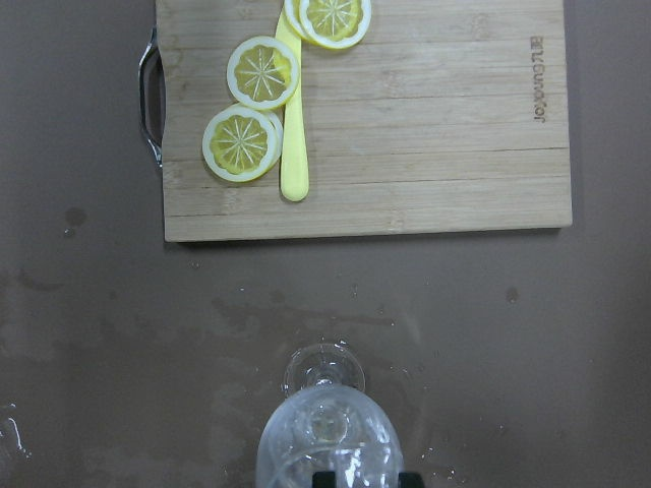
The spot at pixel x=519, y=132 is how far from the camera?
Roughly 14.9 inches.
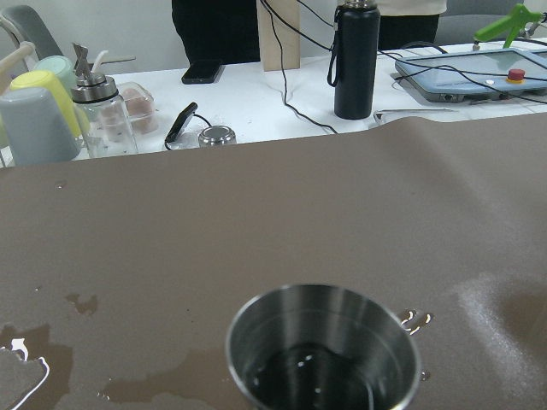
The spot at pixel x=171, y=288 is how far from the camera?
Roughly 11.0 inches.
